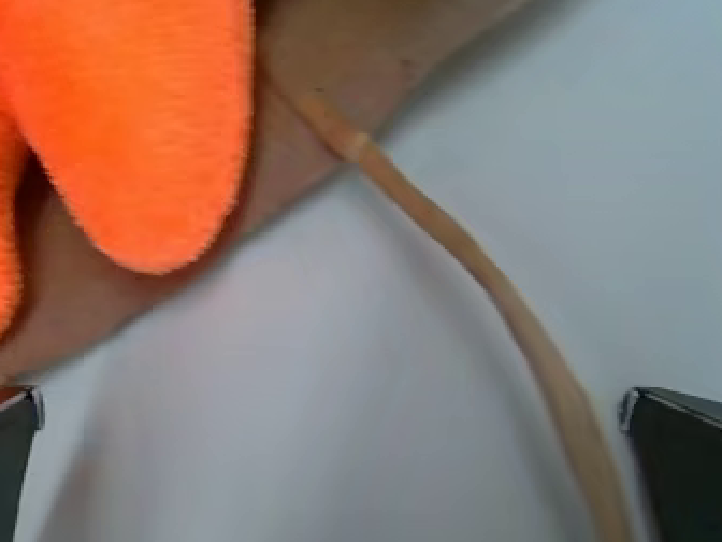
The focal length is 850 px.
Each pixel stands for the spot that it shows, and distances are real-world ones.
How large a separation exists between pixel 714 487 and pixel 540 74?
7.1cm

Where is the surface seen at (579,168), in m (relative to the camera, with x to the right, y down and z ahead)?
(0.031, -0.014, 0.125)

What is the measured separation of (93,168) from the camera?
11.8 cm

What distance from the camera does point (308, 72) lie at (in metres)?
0.130

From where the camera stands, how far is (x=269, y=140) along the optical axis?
0.420 ft

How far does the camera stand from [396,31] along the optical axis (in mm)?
128

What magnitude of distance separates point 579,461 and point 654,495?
0.041ft

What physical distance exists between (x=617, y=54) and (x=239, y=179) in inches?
2.32

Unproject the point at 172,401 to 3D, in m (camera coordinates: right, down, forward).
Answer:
(-0.028, 0.019, 0.124)

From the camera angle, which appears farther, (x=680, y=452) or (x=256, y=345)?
(x=256, y=345)

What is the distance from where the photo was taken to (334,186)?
0.132 m

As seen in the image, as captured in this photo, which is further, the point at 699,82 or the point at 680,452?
the point at 699,82

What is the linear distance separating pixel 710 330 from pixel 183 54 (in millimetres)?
78

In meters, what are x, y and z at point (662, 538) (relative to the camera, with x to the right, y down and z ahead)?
(0.031, 0.027, 0.088)

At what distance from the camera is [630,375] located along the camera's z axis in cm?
10.8

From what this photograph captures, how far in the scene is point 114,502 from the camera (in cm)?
11.8

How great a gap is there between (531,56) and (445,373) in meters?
0.053

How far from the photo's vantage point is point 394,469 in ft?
0.358

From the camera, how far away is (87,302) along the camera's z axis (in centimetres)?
12.9

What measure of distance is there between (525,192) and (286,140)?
3.5 cm
